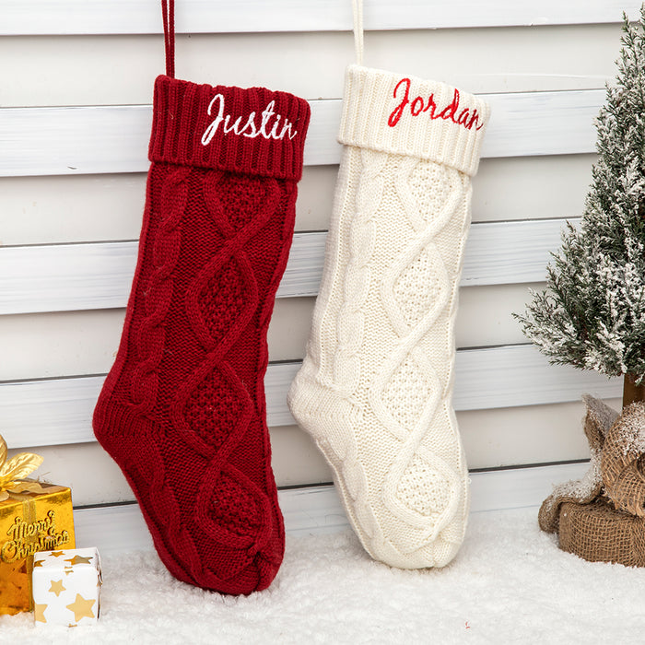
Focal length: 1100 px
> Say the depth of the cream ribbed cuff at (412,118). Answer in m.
1.004 metres
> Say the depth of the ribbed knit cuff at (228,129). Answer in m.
0.957 metres
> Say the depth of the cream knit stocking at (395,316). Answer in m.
1.019 metres
